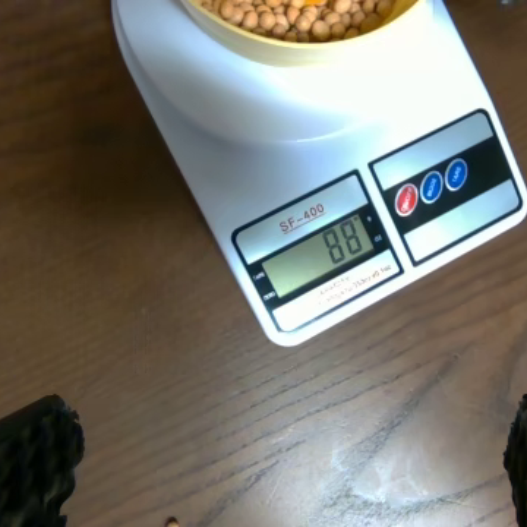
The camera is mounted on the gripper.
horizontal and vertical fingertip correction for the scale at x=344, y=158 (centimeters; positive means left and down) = -2.1, -1.8
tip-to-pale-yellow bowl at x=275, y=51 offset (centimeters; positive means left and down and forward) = 0.9, -6.6, 11.7
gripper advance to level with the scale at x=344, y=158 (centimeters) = 15.2
